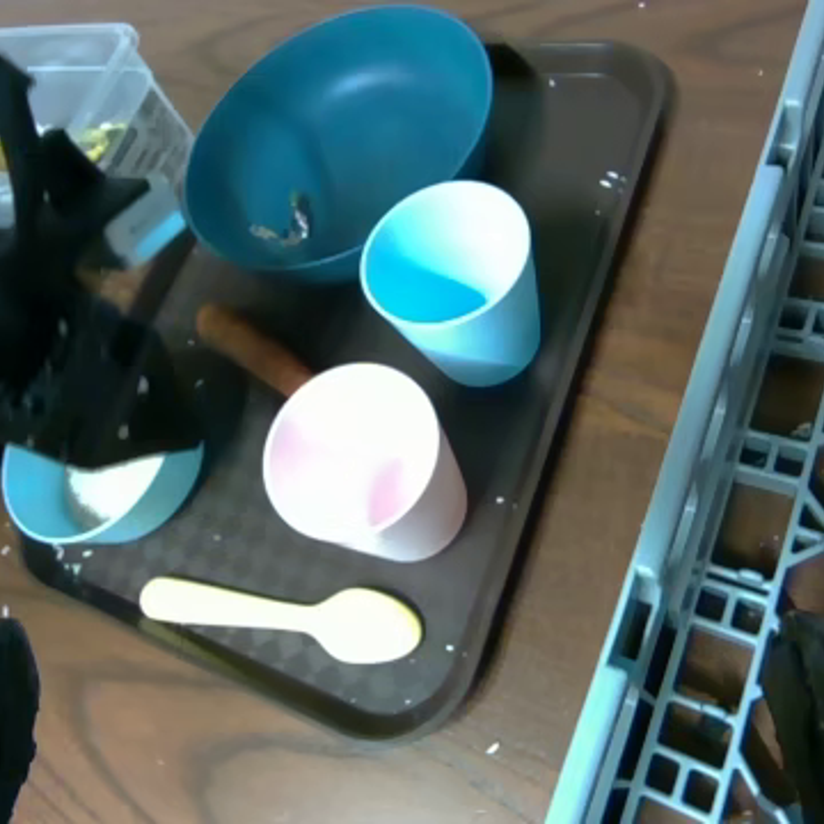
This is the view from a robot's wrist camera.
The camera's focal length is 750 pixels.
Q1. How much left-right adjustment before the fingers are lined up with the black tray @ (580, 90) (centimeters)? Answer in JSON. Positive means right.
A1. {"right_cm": 11.3}

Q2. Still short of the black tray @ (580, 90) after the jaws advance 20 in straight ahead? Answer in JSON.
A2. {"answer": false}

